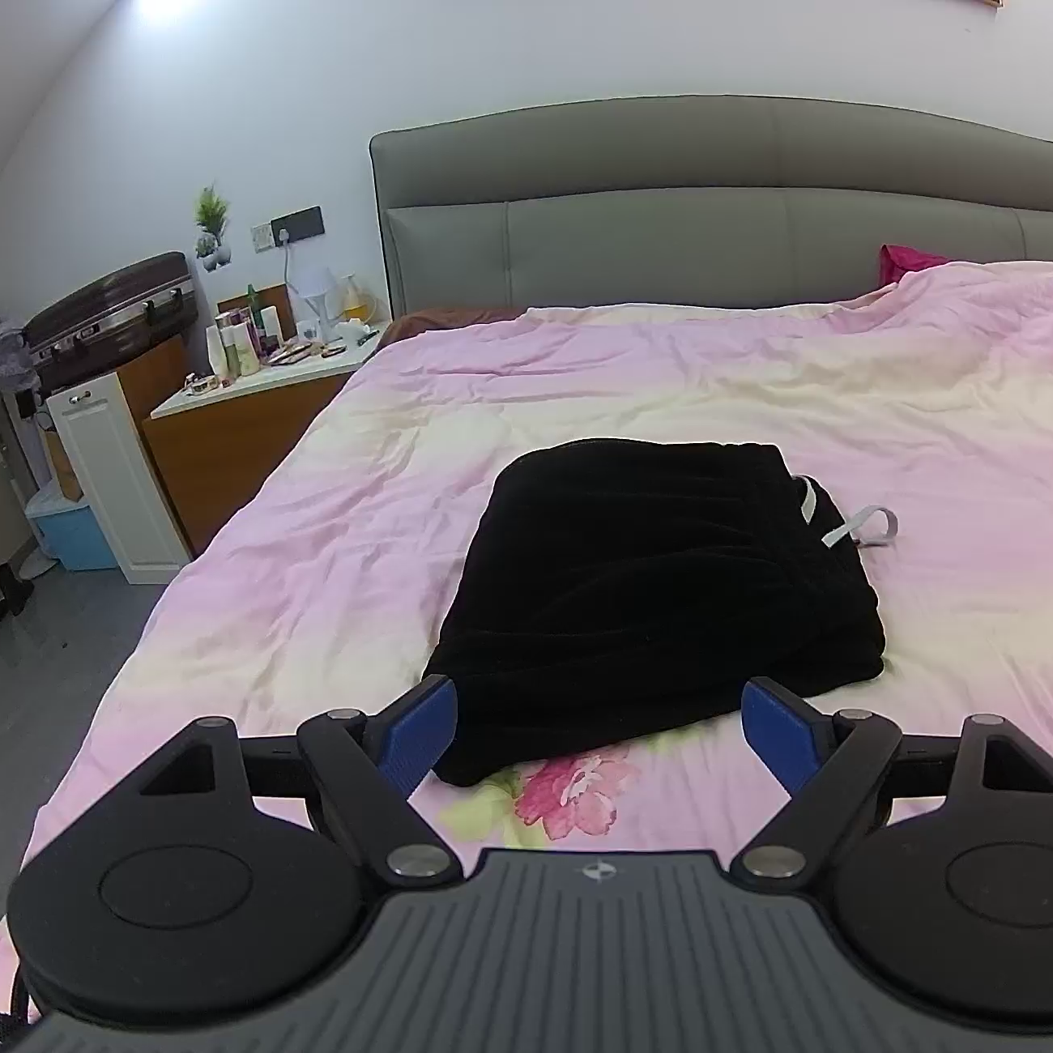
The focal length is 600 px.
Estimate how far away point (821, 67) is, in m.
1.044
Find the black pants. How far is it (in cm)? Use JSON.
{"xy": [661, 590], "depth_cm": 44.0}
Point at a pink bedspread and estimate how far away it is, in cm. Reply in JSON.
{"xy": [959, 453], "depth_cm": 60.9}
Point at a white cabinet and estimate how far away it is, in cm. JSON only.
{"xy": [112, 479], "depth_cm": 134.0}
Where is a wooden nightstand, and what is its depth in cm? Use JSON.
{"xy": [231, 437], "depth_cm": 125.9}
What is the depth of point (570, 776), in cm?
36.3
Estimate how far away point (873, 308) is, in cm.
92.1
